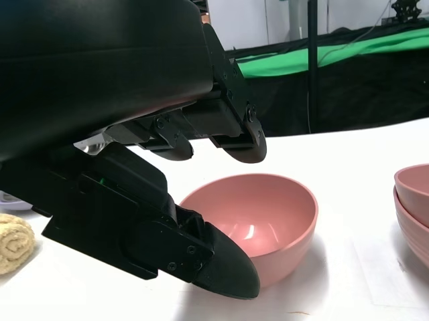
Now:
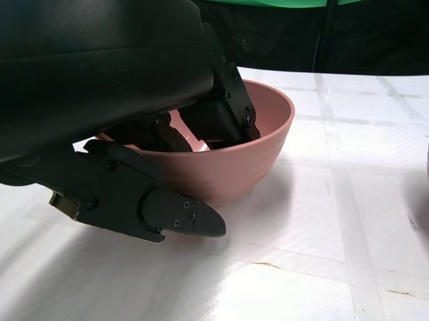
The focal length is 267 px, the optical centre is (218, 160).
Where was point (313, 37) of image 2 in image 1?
[302, 95]
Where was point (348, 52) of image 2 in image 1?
[336, 102]
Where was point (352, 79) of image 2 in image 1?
[342, 136]
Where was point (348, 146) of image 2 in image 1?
[345, 204]
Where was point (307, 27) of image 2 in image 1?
[296, 88]
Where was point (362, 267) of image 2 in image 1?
[367, 305]
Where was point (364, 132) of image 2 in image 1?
[357, 189]
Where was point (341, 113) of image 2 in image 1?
[336, 173]
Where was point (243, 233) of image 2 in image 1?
[278, 290]
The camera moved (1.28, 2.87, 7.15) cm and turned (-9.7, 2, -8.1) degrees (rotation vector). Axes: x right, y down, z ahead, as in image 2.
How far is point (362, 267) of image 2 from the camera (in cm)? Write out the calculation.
Same point in image 1: (367, 305)
Lens distortion: small
Without the rotation = (367, 305) rotated by (9.7, -2, 8.1) degrees = (328, 266)
Parallax in x = 328 - 362 = -34 px
Pixels from centre = 328 - 218 = 110 px
Depth = (focal length * move right - pixels from centre * move ahead) / parallax = (267 * 1.28 - 110 * 7.15) / (-34) = (341.76 - 786.5) / (-34) = -444.74 / (-34) = 13.1 cm
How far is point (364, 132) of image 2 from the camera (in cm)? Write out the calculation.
Same point in image 1: (357, 189)
Lens distortion: small
Without the rotation = (357, 189) rotated by (9.7, -2, 8.1) degrees = (342, 162)
Parallax in y = 162 - 132 = 30 px
Pixels from centre = 162 - 160 = 2 px
Depth = (focal length * move down - pixels from centre * move ahead) / parallax = (267 * 2.87 - 2 * 7.15) / 30 = (766.29 - 14.3) / 30 = 751.99 / 30 = 25.1 cm
